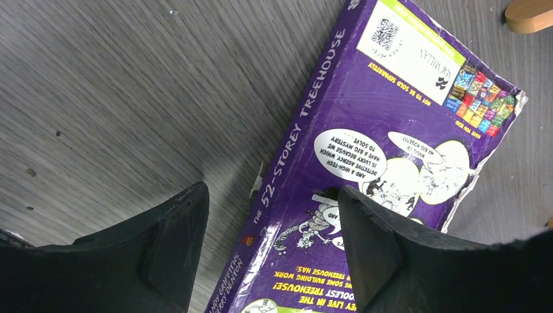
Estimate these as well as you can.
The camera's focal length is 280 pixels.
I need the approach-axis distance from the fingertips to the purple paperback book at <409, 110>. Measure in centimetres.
3.2

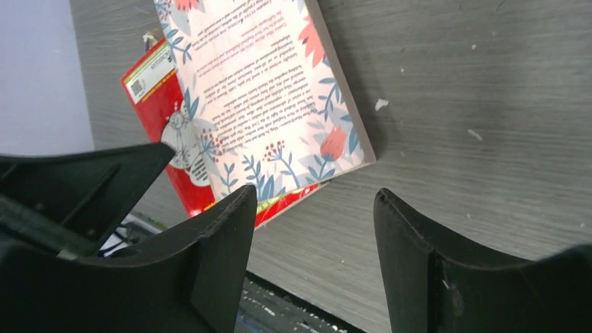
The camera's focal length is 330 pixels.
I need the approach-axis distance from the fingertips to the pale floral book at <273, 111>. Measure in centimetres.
9.2

